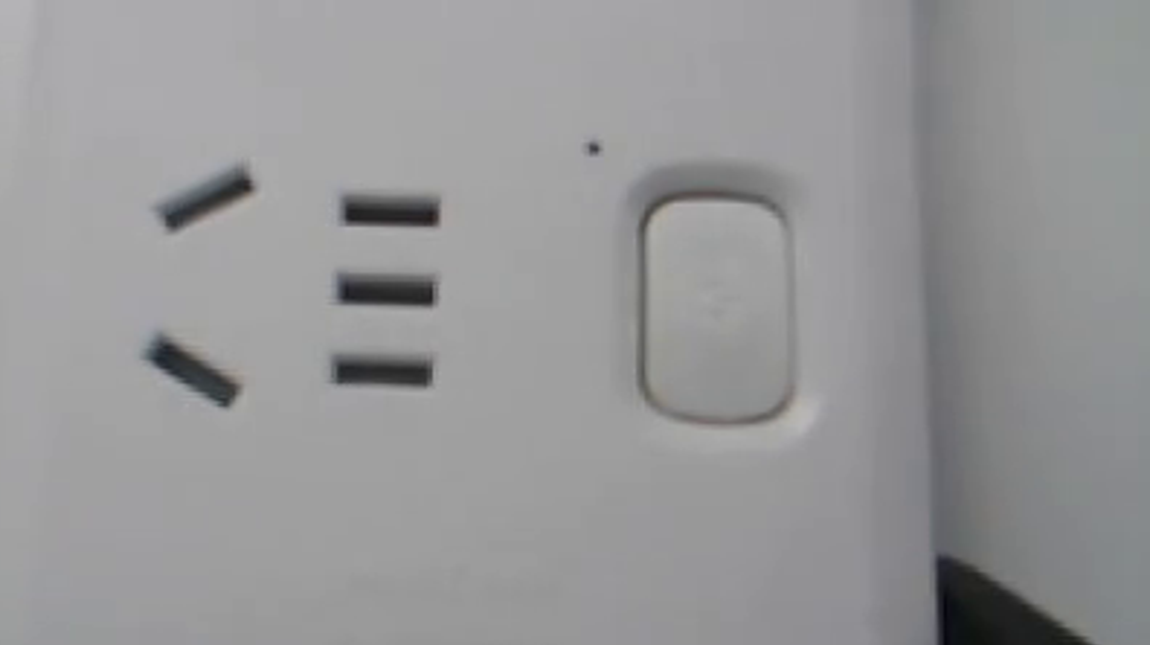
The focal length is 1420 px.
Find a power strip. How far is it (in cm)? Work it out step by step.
Location: (442, 591)
Edge pixels: (15, 368), (924, 368)
Size in pixels = 924 - 15 = 909 px
True size ≈ 6.5 cm
Depth = focal length · true size / size in pixels = 1420 · 6.5 / 909 = 10.2 cm
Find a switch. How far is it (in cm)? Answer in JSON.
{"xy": [718, 312], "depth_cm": 10.2}
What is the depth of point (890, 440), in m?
0.101
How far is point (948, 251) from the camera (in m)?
0.139
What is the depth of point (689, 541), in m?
0.097
